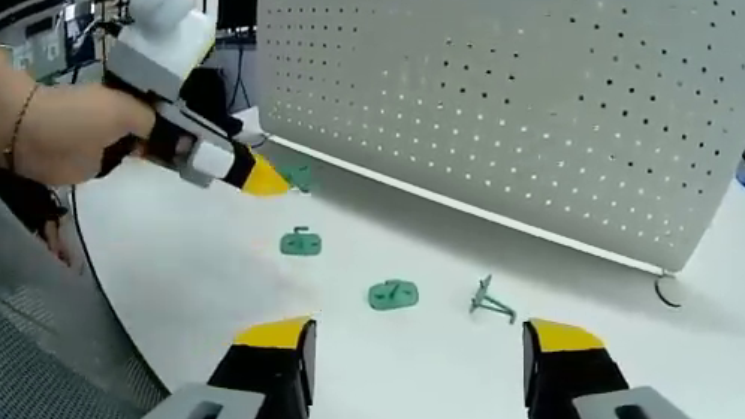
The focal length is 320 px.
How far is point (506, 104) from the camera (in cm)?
33.0
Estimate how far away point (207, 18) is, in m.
0.162
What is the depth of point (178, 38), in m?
0.147
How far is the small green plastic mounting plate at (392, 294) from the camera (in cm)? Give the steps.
True size ~ 4.4 cm
Opposite edges: (368, 294), (418, 294)
Apparent size = 418 - 368 = 50 px
Depth = focal length * true size / apparent size = 320 * 4.4 / 50 = 28.2 cm
